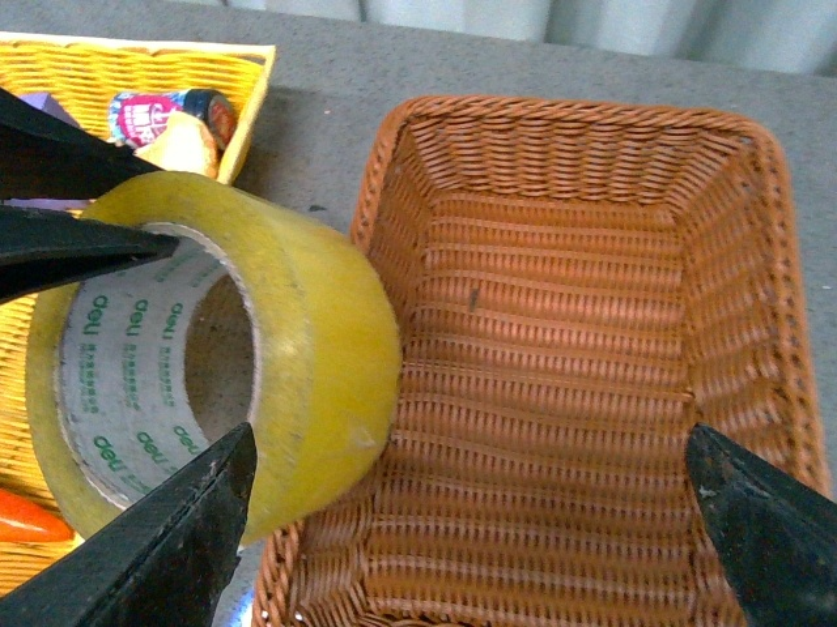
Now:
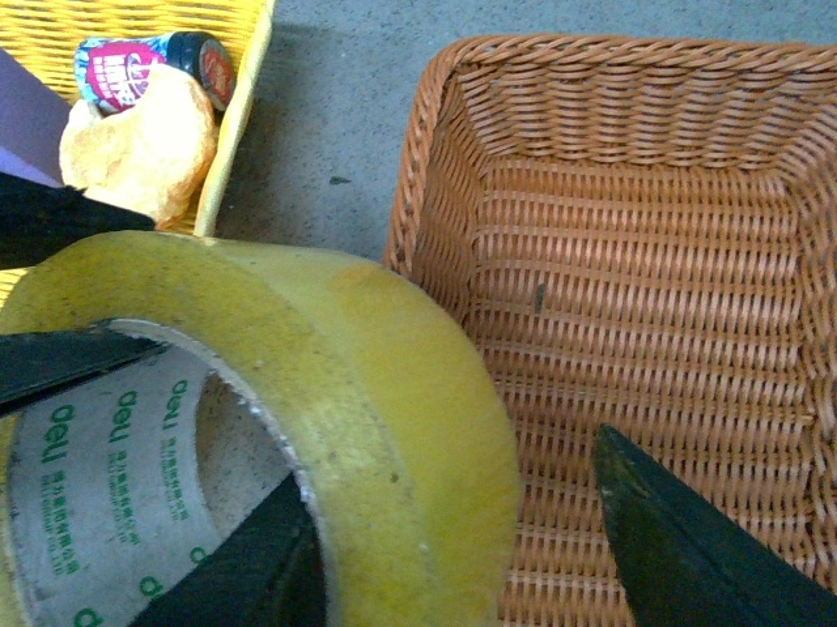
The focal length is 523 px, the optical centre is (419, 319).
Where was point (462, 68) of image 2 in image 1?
[413, 119]
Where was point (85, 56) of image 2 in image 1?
[118, 105]
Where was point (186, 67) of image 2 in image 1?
[198, 115]
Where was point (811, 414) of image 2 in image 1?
[689, 392]
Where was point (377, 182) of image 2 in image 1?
[348, 210]
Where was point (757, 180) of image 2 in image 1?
[651, 212]
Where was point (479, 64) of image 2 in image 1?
[427, 116]
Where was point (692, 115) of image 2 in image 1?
[596, 159]
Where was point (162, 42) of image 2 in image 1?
[180, 96]
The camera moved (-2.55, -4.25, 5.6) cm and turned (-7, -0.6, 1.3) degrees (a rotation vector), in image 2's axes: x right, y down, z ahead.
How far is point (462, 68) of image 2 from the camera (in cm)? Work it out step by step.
In image 1: (413, 119)
Lens distortion: small
With the camera's turn undone = (413, 119) rotated by (7, 0.6, -1.3) degrees = (413, 42)
Shift in x = 413 - 462 = -49 px
Pixels from centre = 413 - 419 = -6 px
Depth = (focal length * move right - pixels from centre * move ahead) / shift = (523 * (-2.55) - (-6) * 5.6) / (-49) = (-1333.65 - (-33.6)) / (-49) = -1300.05 / (-49) = 26.5 cm
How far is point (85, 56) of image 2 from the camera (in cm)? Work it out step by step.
In image 1: (118, 105)
Lens distortion: small
With the camera's turn undone = (118, 105) rotated by (7, 0.6, -1.3) degrees = (102, 35)
Shift in y = 35 - 56 = -21 px
Pixels from centre = 35 - 319 = -284 px
Depth = (focal length * move down - pixels from centre * move ahead) / shift = (523 * (-4.25) - (-284) * 5.6) / (-21) = (-2222.75 - (-1590.4)) / (-21) = -632.35 / (-21) = 30.1 cm
